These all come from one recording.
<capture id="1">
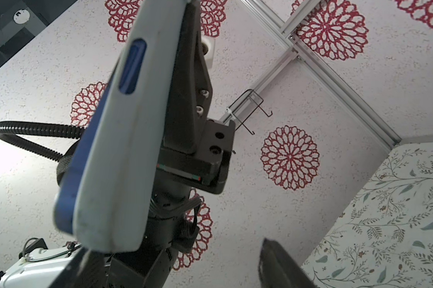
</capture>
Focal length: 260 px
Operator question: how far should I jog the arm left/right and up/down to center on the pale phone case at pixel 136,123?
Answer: Left 1.4 cm, up 4.6 cm.
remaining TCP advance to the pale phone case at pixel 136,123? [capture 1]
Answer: Approx. 1.0 cm.
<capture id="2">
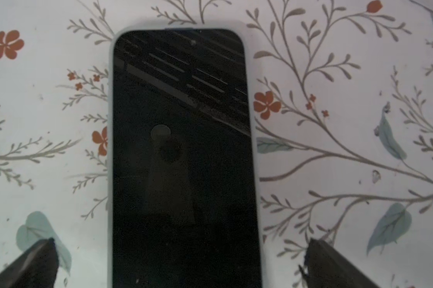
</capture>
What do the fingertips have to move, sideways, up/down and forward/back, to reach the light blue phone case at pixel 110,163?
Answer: Left 3.6 cm, up 0.4 cm, forward 4.5 cm.
